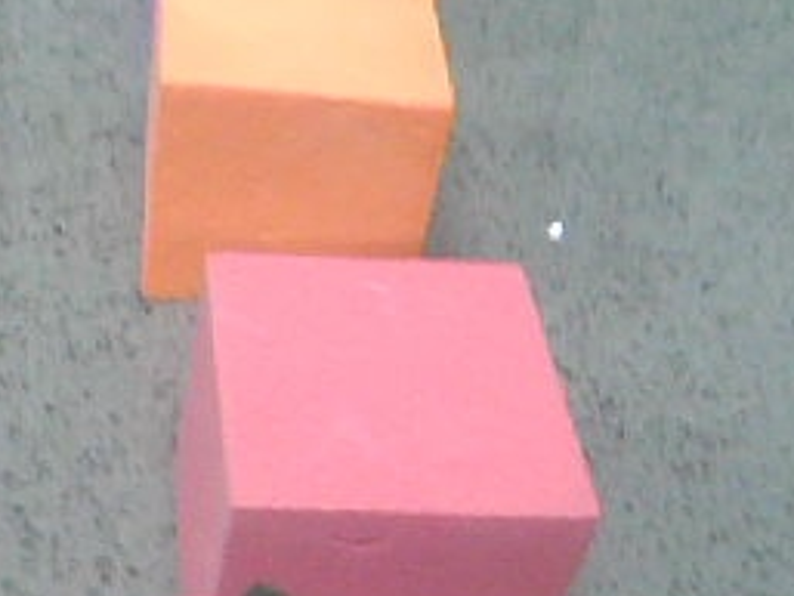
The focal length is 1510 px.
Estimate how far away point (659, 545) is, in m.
0.321
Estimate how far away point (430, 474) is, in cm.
24.6
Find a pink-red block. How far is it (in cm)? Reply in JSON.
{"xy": [384, 461], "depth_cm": 24.7}
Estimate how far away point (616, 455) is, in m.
0.338
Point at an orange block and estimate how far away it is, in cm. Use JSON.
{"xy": [301, 106], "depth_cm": 31.7}
